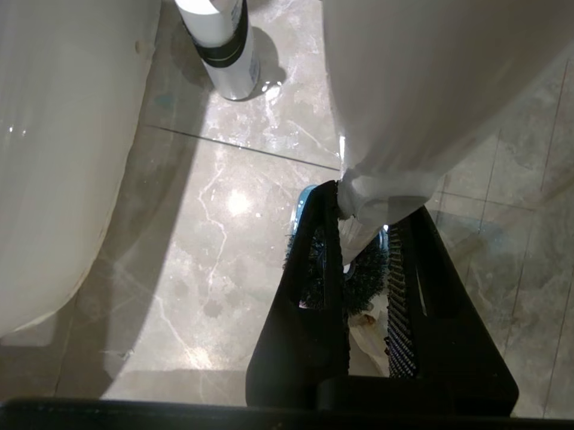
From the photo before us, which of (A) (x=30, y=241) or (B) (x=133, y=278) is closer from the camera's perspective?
(A) (x=30, y=241)

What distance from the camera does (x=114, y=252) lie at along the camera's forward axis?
0.555 m

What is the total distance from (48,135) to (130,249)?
22.2 cm

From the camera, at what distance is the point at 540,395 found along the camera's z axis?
1.795ft

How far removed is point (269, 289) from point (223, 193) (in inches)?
6.04

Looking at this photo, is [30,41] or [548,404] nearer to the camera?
[30,41]

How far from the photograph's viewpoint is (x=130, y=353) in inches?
21.86

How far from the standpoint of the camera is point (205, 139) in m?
0.556

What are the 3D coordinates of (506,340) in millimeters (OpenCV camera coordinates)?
(333, 192, 551)

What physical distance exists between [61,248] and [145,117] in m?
0.207

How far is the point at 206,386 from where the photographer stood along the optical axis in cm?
56.1

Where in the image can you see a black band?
(226, 50)

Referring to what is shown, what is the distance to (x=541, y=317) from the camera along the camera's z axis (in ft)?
1.816

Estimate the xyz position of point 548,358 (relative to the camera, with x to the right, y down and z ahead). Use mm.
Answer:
(403, 222, 551)

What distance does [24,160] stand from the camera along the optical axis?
13.49 inches

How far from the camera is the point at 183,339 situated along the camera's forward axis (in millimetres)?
558

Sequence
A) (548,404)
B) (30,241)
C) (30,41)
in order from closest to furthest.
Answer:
(30,41), (30,241), (548,404)

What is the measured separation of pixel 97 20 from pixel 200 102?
16.6 cm
